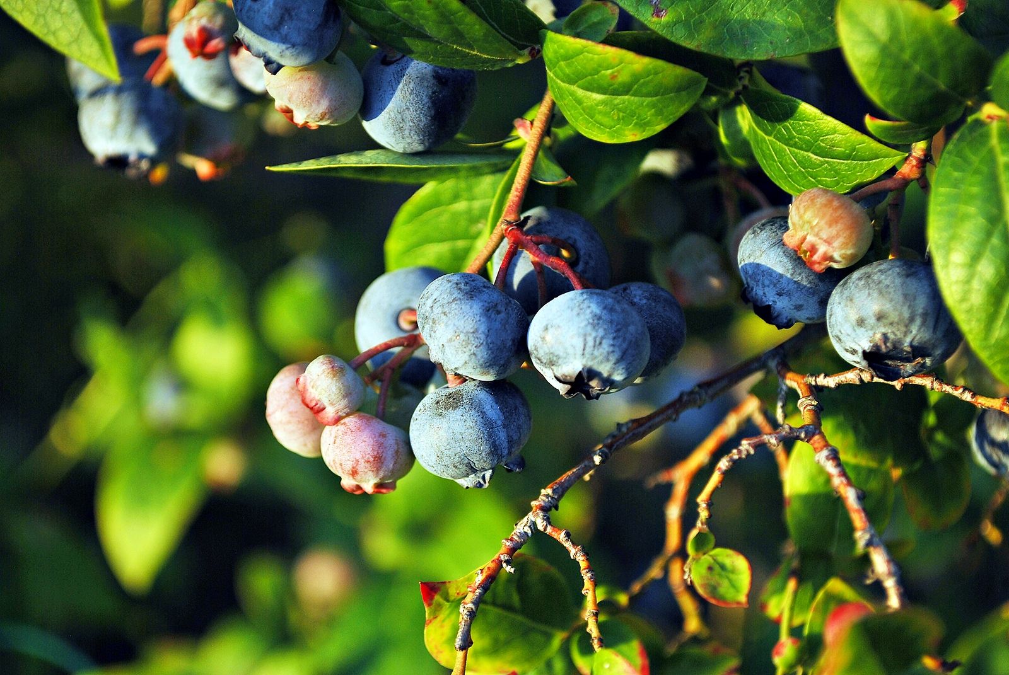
Q: How far does the green leaf near column 400, row 164 lie from the point of view of this shot in millimeters? A rough figure will do.
A: 148 mm
Q: How far does the brown branch with lichen near column 593, row 463 lie from the point of view of this shot in millimeters? A rough figure will do.
A: 145 mm
Q: How far does the cluster of blueberries near column 478, row 361 lie from the point of view of this shot in millimeters? A rough figure will do.
A: 133 mm
Q: How far does the spot at column 447, row 227 lie from the point of view of this shot in millimeters? A rough figure will do.
A: 172 mm
Q: How far does the berry stem near column 519, row 184 lie from the point of view of this shot in millimeters? A rough figure will do.
A: 146 mm
Q: How far does the blueberry near column 891, row 320 lie from the point of view of this shot in millimeters? A rough figure will do.
A: 129 mm
Q: The unripe pink berry near column 318, row 92: less than 300 mm from camera? Yes or no?
A: yes
Q: what is distance of the spot at column 466, row 44 to the camera
Report lengths in millimeters. A rough figure will do.
A: 143 mm
